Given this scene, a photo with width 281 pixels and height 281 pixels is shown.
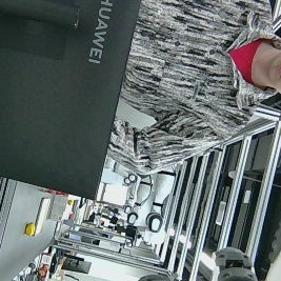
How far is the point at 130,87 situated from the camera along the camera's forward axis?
1.380 metres

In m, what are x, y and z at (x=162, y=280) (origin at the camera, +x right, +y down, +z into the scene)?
(0.009, 0.059, 0.203)

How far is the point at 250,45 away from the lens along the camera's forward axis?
137.7 cm

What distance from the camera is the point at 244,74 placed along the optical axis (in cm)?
138.0

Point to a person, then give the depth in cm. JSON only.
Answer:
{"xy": [203, 38], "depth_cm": 136.3}

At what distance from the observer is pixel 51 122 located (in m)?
0.781

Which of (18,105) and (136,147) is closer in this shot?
(18,105)

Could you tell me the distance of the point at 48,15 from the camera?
716mm

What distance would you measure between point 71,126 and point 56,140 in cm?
3.3

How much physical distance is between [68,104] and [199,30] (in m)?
0.684

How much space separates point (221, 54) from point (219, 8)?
4.75 inches

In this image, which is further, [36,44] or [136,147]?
[136,147]

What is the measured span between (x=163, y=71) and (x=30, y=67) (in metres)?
0.601

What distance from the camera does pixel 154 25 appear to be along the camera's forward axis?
1314 millimetres

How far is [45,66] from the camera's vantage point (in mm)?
780

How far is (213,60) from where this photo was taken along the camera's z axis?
1375 millimetres

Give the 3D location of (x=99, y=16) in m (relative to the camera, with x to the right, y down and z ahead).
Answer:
(-0.064, -0.192, 0.772)

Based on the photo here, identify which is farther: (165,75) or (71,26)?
(165,75)
